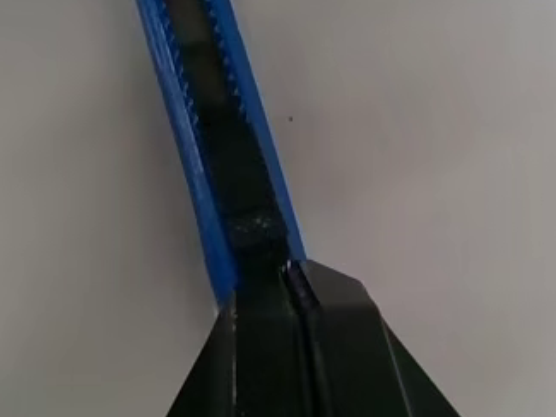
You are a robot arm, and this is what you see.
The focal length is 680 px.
- depth separation the point at (x=307, y=264) to the point at (x=354, y=123): 0.036 metres
- Euclidean distance the point at (x=354, y=123) to the point at (x=500, y=322): 0.044 metres
- the point at (x=500, y=322) camera range: 0.119 metres
- depth of the point at (x=514, y=320): 0.119 metres
- 3D distance between the point at (x=378, y=36) and the point at (x=130, y=70): 0.047 metres
- the point at (x=322, y=122) distance from lens: 0.122 metres
- distance from the point at (x=514, y=320) to the point at (x=307, y=264): 0.051 metres
